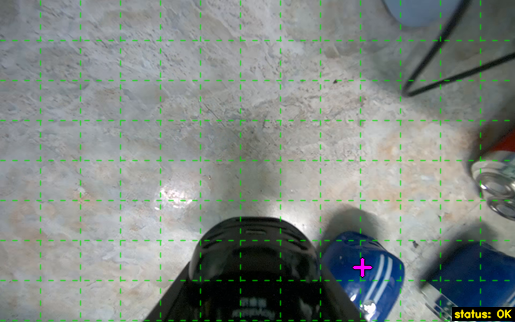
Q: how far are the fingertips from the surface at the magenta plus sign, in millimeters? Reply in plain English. The distance from the fingertips to the surface at the magenta plus sign is 79 millimetres.
